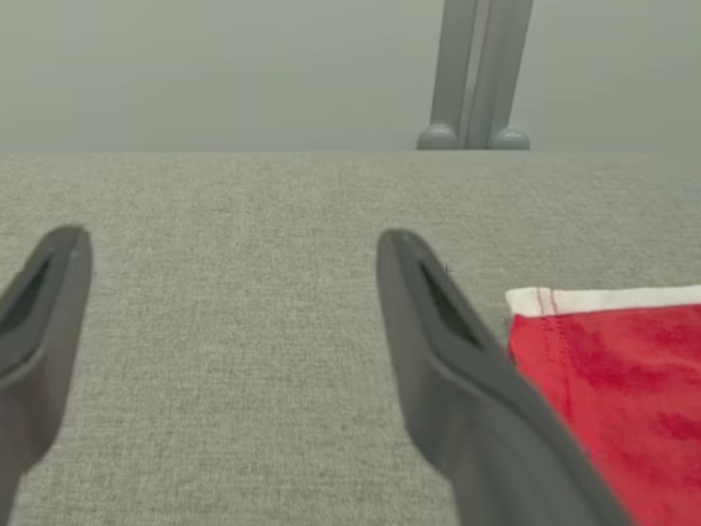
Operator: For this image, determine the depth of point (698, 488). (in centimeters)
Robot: 22 cm
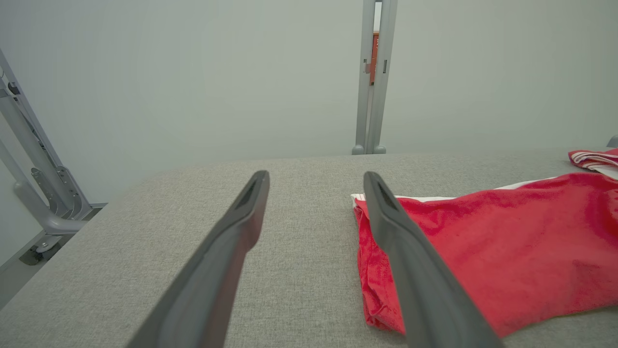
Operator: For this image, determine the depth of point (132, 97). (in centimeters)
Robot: 67 cm
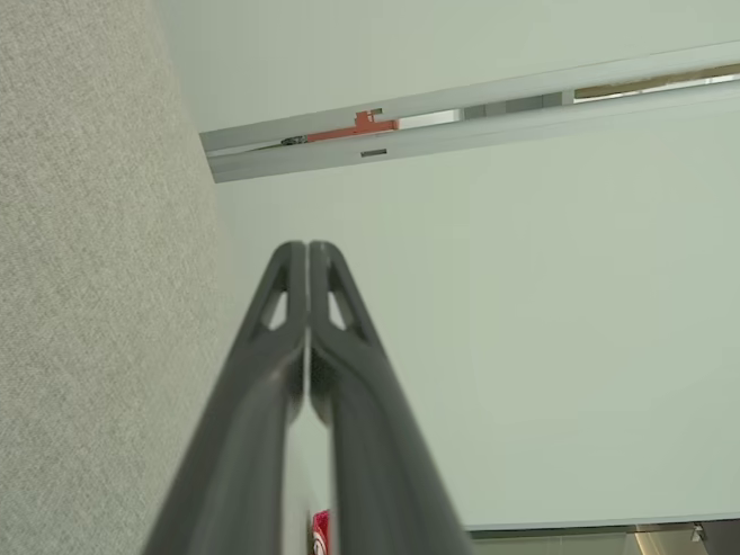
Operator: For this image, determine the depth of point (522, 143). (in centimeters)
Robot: 75 cm
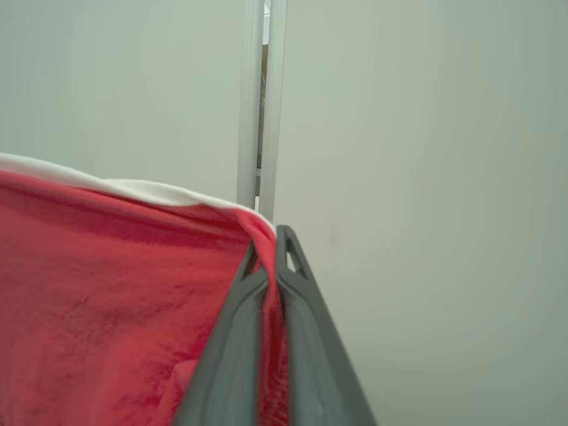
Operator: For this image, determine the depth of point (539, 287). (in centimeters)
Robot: 50 cm
